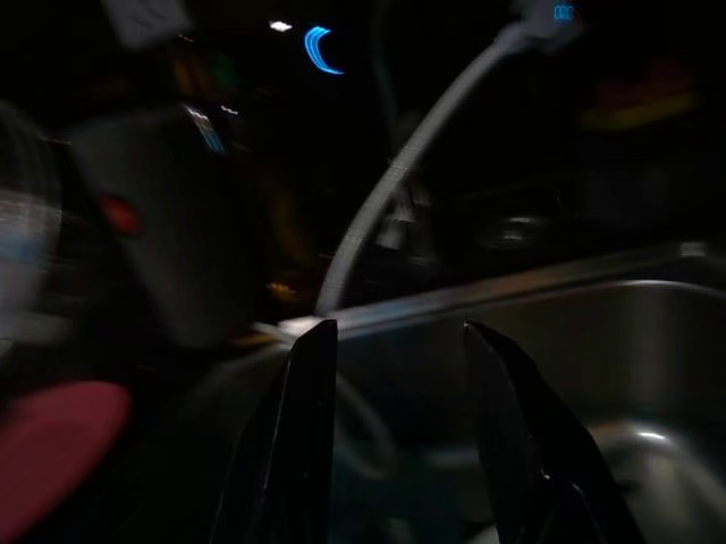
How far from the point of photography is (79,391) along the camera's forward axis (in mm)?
421

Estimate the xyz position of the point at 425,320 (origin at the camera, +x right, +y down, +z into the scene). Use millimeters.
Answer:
(64, 57, 464)

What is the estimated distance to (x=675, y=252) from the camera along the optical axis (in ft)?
1.41

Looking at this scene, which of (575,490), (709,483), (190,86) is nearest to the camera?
(575,490)

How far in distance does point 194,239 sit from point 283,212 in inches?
3.69

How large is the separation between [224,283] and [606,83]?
423 millimetres

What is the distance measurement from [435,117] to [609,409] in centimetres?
35.1

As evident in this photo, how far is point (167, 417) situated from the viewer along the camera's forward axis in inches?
16.12

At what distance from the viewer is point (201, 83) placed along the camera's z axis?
0.48m

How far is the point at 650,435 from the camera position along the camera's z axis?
0.45 meters

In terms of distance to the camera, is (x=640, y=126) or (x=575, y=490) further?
(x=640, y=126)

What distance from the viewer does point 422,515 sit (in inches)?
17.62

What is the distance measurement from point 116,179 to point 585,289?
1.445ft

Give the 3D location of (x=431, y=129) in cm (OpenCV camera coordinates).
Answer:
(5.4, -10.4, 35.8)

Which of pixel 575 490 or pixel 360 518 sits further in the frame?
pixel 360 518

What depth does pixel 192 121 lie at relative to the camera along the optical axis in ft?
1.36

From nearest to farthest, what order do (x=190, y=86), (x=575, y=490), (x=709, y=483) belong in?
(x=575, y=490) → (x=709, y=483) → (x=190, y=86)

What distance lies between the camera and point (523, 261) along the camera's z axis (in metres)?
0.46

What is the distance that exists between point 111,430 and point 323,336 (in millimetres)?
348

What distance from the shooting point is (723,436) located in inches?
15.46

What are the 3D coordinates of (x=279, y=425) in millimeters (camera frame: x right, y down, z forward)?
(-13, 25, 70)

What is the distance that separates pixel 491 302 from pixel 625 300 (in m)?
0.12
